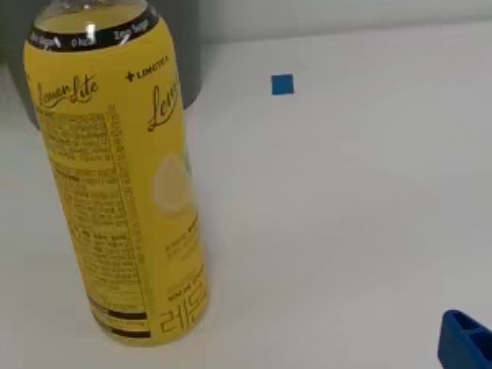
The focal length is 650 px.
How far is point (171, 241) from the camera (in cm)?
29.6
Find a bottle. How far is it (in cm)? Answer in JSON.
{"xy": [104, 86], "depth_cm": 24.7}
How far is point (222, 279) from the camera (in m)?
0.361
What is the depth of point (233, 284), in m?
0.356
